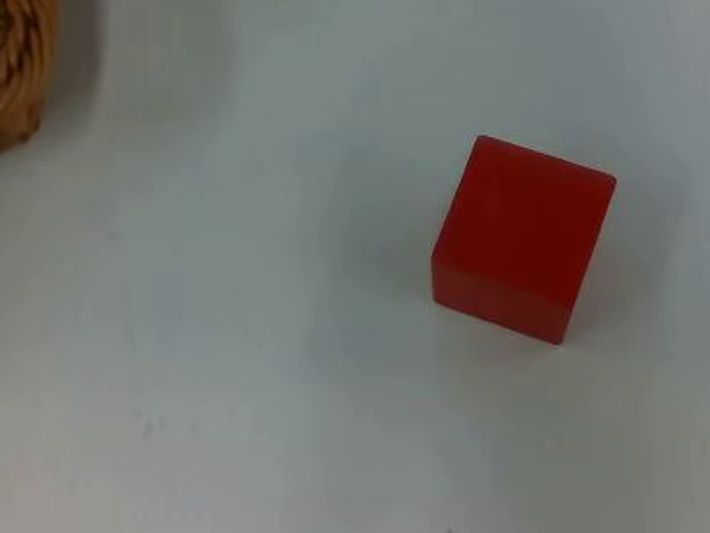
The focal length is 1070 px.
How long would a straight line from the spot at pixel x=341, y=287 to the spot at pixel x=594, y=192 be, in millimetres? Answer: 100 millimetres
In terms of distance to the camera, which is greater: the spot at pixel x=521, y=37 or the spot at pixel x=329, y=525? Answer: the spot at pixel x=521, y=37
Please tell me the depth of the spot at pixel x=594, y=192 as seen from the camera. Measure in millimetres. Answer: 346 millimetres
